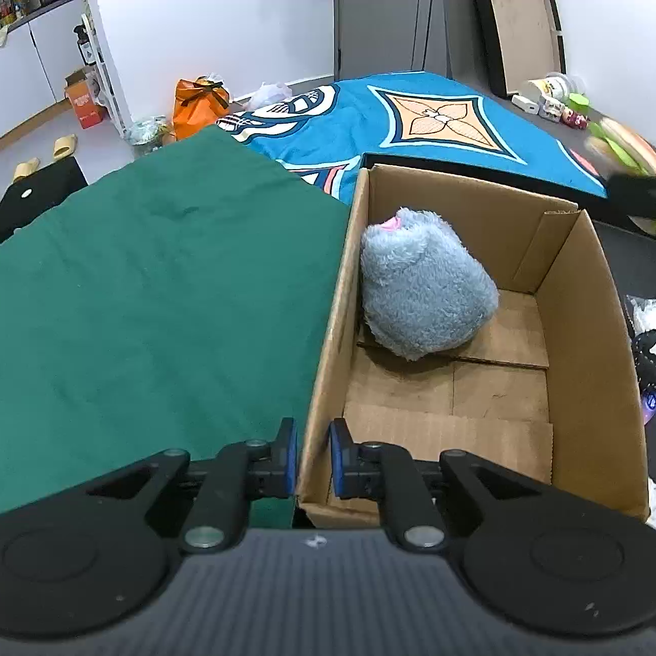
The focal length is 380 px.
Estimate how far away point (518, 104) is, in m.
0.52
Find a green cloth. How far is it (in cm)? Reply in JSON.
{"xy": [117, 302], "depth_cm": 28.6}
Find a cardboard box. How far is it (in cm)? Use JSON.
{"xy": [588, 323], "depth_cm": 17.5}
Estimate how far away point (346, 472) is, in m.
0.10
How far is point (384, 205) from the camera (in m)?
0.23
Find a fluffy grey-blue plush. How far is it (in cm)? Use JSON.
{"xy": [425, 293], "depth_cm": 18.9}
